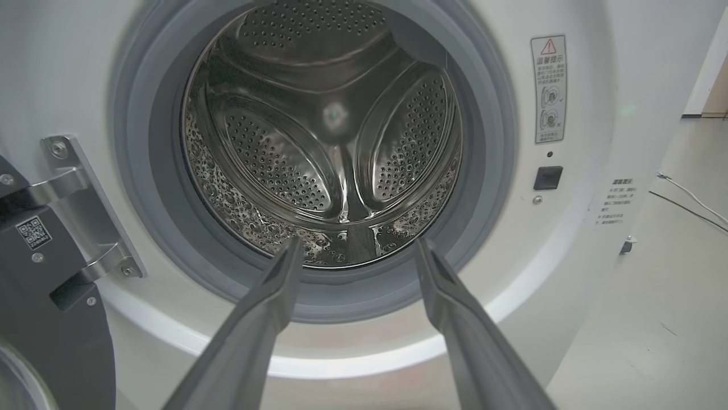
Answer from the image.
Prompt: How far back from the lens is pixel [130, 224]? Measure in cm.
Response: 24.4 cm

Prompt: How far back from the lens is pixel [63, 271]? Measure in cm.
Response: 20.7 cm

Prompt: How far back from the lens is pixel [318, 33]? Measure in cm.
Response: 46.2 cm

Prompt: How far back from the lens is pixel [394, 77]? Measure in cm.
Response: 51.4 cm

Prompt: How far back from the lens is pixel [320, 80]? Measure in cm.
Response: 50.4 cm

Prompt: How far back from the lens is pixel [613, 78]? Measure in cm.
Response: 18.6 cm

